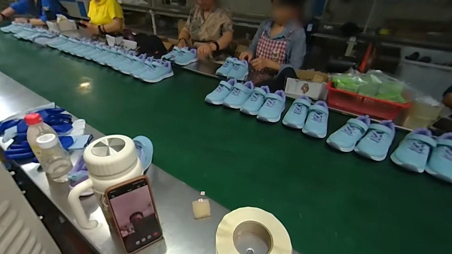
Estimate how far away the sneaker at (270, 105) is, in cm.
100.9
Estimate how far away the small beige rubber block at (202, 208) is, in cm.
54.3
